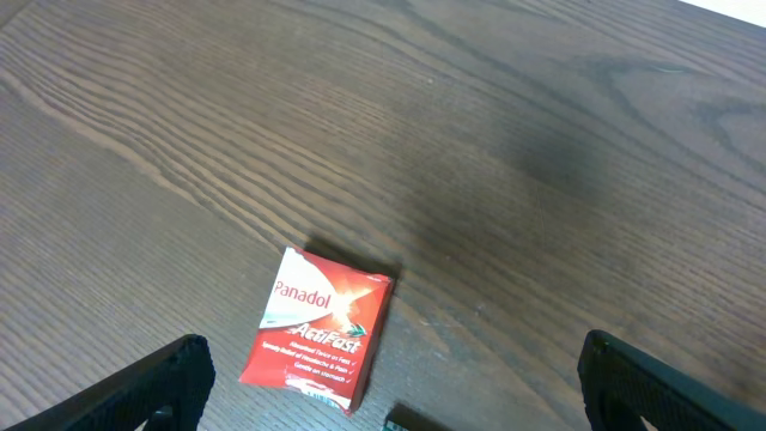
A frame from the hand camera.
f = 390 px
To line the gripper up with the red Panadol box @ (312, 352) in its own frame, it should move 4.2 centimeters to the left and 9.9 centimeters down.
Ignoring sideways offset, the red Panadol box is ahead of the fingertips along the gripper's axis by 9.7 centimeters.
